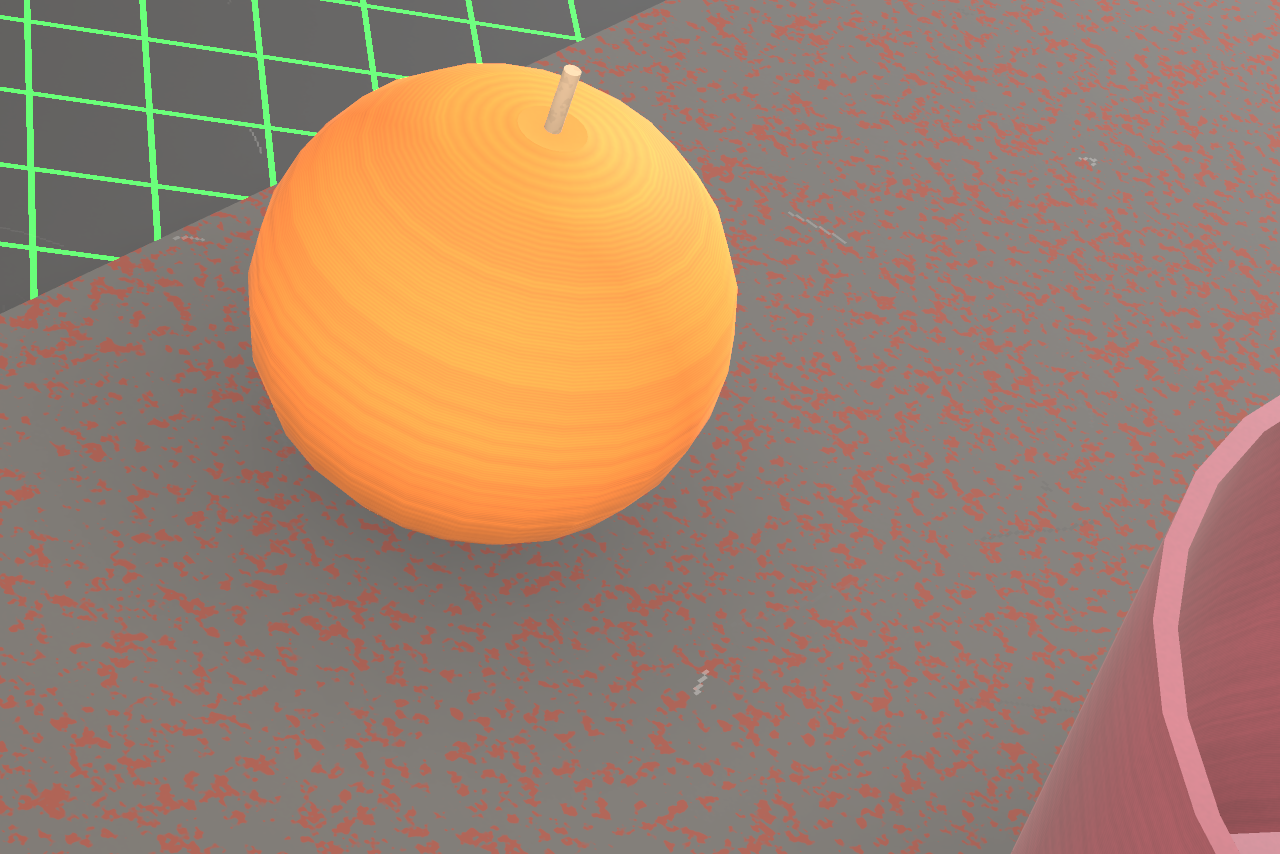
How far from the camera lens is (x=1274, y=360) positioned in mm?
614

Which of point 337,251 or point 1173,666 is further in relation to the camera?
point 337,251

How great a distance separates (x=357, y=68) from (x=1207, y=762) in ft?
0.648

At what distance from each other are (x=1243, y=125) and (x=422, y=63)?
163 mm

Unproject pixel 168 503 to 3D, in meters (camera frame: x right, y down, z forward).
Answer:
(-0.067, 0.011, 0.507)

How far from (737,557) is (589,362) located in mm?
65

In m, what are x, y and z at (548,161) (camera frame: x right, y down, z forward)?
(-0.013, -0.036, 0.484)

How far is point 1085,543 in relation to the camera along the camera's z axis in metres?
0.561

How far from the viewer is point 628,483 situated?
1.628 ft

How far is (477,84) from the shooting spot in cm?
49.6

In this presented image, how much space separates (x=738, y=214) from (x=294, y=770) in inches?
6.37

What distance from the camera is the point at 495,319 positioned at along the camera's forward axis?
1.559 feet

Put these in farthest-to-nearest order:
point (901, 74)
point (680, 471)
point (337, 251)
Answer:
point (901, 74) → point (680, 471) → point (337, 251)

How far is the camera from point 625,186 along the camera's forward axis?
48.7 centimetres

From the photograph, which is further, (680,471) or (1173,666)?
(680,471)

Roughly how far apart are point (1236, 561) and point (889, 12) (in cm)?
22.7

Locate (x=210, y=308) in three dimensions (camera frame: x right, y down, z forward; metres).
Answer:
(-0.066, -0.018, 0.542)

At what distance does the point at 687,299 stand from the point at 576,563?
0.175 ft

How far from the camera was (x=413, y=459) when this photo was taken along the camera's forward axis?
0.484 metres

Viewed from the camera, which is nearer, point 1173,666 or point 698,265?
point 1173,666

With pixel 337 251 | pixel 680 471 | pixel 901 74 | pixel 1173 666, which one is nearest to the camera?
pixel 1173 666

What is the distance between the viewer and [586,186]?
48.4 cm

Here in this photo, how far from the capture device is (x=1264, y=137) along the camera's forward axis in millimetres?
668
